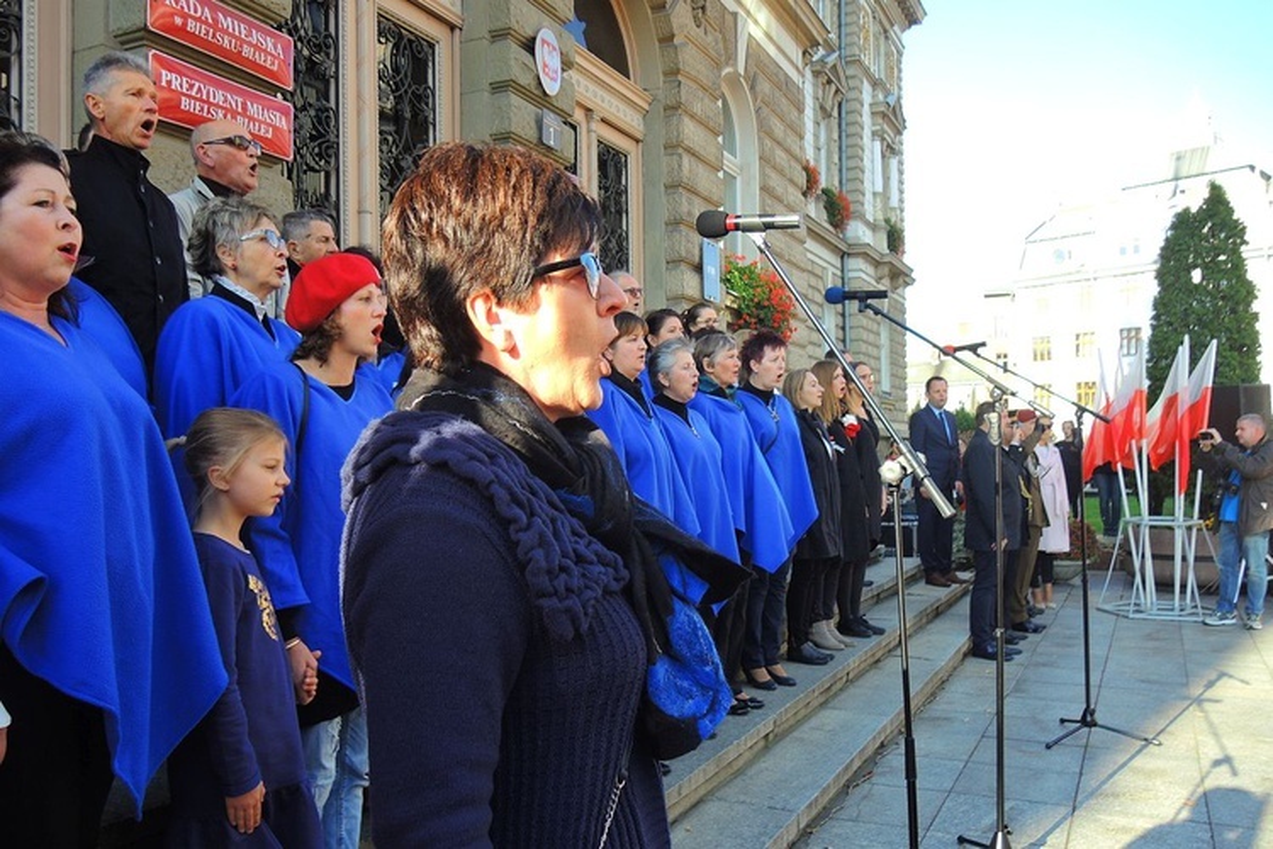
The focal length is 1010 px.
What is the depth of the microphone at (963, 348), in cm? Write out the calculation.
Edges: (939, 350), (987, 346)
True span across the view ≈ 26.6 cm
Span in the image = √((987 - 939)² + (350 - 346)²) = 48 px
Distance from the camera = focal length · true span / span in the image = 1010 · 26.6 / 48 = 559.7 cm
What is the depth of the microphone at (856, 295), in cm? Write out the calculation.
Edges: (823, 295), (888, 295)
True span across the view ≈ 32.7 cm
Span in the image = 888 - 823 = 65 px
Distance from the camera = focal length · true span / span in the image = 1010 · 32.7 / 65 = 508.1 cm
